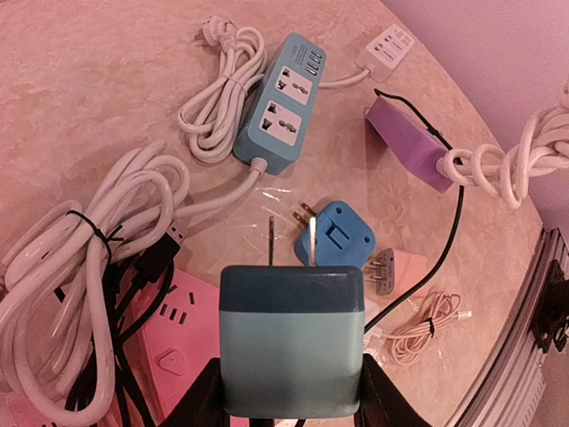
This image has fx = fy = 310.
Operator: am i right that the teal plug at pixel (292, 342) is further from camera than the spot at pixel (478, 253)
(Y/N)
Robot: N.
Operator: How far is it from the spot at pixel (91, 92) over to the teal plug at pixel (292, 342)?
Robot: 0.278 m.
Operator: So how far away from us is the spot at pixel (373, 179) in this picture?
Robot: 0.321 m.
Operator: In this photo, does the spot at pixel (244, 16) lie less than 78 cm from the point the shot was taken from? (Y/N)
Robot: Y.
